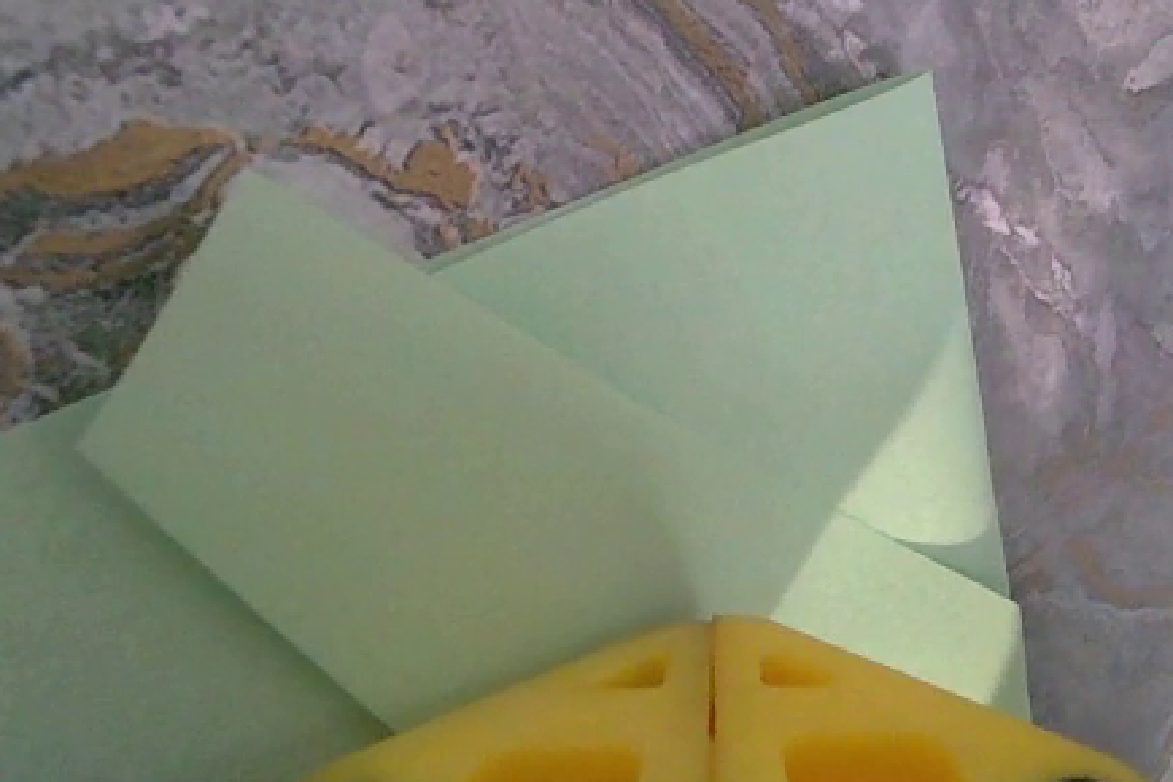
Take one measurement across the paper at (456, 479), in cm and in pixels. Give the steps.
Real span ≈ 2.7 cm
Edges: (345, 686), (532, 340)
Span in the image = √((532 - 345)² + (686 - 340)²) = 393 px
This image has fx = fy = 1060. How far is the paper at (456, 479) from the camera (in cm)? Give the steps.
Distance = focal length × real span / span in the image = 1060 × 2.7 / 393 = 7.3 cm
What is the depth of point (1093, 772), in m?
0.064
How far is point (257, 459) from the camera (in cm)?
6.6
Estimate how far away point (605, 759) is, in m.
0.070
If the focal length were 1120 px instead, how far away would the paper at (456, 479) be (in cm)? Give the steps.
Distance = focal length × real span / span in the image = 1120 × 2.7 / 393 = 7.7 cm
